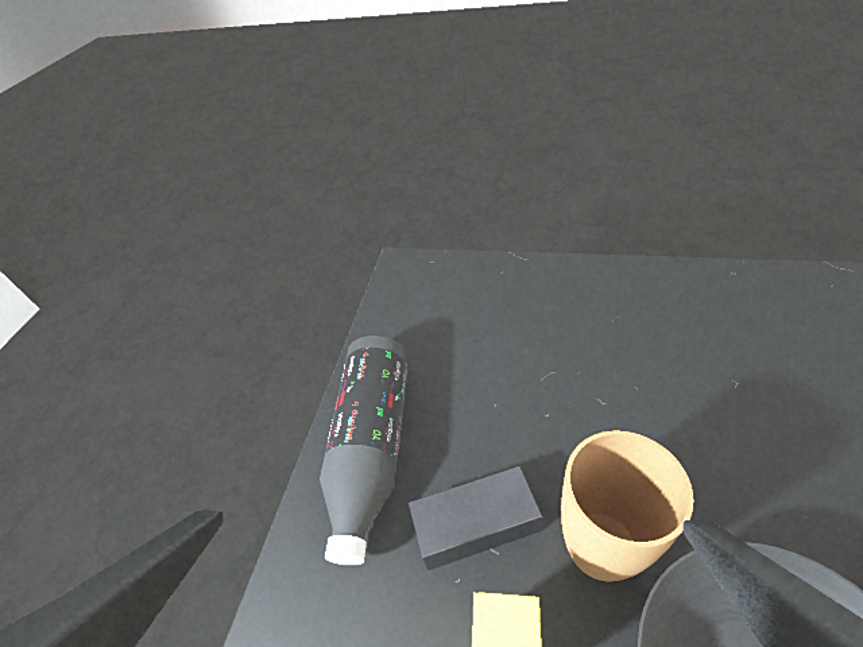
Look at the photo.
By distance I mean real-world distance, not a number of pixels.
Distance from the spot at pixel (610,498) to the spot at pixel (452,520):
12.8cm
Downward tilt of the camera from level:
47°
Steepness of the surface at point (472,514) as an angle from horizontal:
0°
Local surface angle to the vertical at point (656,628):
35°
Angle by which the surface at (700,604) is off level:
51°
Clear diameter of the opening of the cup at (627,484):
6.9cm
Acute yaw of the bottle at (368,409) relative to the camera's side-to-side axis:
87°
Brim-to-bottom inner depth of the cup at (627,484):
11.3cm
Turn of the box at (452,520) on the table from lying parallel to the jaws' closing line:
18°
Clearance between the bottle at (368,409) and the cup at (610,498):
13.8cm
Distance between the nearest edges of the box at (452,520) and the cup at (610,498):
1.5cm
